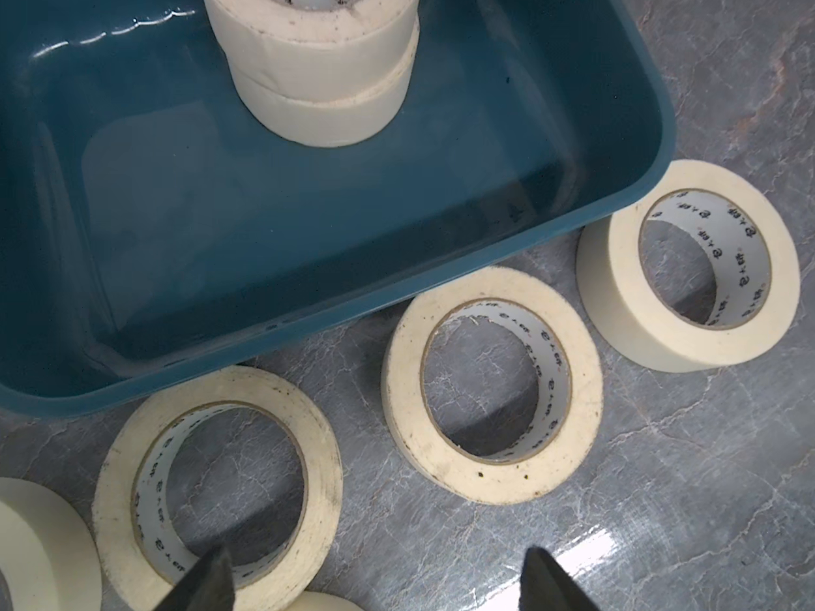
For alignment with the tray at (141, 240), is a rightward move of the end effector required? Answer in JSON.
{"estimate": false}
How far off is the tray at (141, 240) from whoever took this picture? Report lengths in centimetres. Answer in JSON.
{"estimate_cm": 25.5}
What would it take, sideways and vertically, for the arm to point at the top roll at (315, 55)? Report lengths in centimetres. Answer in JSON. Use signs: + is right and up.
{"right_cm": -2.7, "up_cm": 10.1}
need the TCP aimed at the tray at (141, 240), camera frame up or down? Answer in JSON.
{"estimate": "up"}
